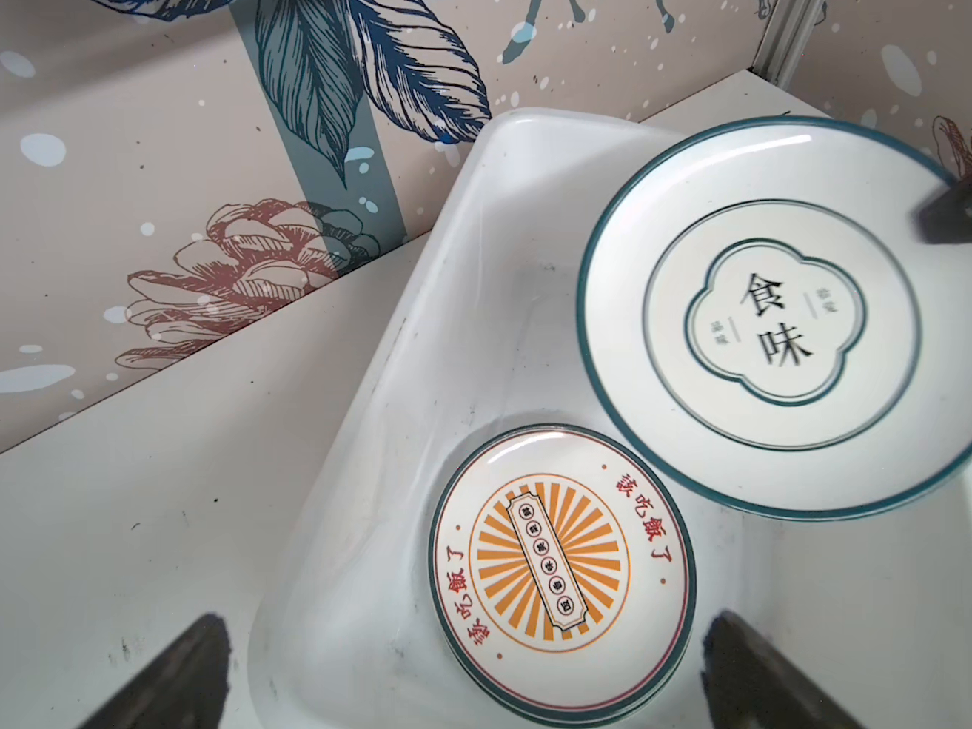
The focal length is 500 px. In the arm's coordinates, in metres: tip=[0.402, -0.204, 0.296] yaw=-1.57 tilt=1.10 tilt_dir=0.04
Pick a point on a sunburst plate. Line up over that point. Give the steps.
Sunburst plate: pixel (560, 573)
Where the gripper would land: (493, 712)
Gap right in the picture ≈ 0.050 m
Gap up in the picture ≈ 0.075 m
Picture right, in the arm's axes = (cos(yaw), sin(yaw)) = (cos(-1.57), sin(-1.57)) = (0.001, -1.000)
Picture up, in the arm's axes = (-sin(yaw), cos(yaw)) = (1.000, 0.001)
Move = gap right * picture right + gap up * picture up = 0.050 * (0.001, -1.000) + 0.075 * (1.000, 0.001) = (0.075, -0.050) m
New position = tip + move = (0.402, -0.204) + (0.075, -0.050) = (0.477, -0.254) m
Length of the move = sqrt(0.075^2 + (-0.050)^2) = 0.090 m
Lined up already (within 0.02 m)? 0.090 >= 0.02, so no
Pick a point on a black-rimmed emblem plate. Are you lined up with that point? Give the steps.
Black-rimmed emblem plate: pixel (797, 318)
Where the gripper would land: (493, 712)
Gap right in the picture ≈ 0.154 m
Gap up in the picture ≈ 0.136 m
Picture right, in the arm's axes = (cos(yaw), sin(yaw)) = (cos(-1.57), sin(-1.57)) = (0.001, -1.000)
Picture up, in the arm's axes = (-sin(yaw), cos(yaw)) = (1.000, 0.001)
Move = gap right * picture right + gap up * picture up = 0.154 * (0.001, -1.000) + 0.136 * (1.000, 0.001) = (0.136, -0.154) m
New position = tip + move = (0.402, -0.204) + (0.136, -0.154) = (0.538, -0.358) m
Length of the move = sqrt(0.136^2 + (-0.154)^2) = 0.205 m
Lined up (within 0.02 m)? 0.205 >= 0.02, so no
